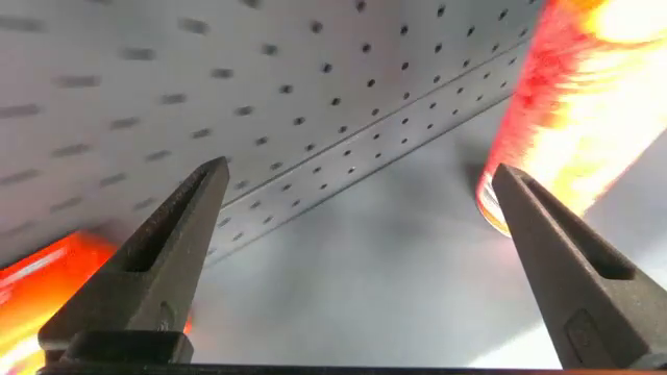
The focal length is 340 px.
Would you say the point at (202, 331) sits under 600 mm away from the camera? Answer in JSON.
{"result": true}
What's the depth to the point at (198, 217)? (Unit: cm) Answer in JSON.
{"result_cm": 10.2}
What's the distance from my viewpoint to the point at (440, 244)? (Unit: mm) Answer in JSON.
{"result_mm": 252}
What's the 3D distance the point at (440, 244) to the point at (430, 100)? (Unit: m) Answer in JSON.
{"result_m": 0.106}
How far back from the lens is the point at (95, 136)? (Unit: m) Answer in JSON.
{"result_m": 0.143}
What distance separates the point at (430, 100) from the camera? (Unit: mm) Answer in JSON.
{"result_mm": 255}
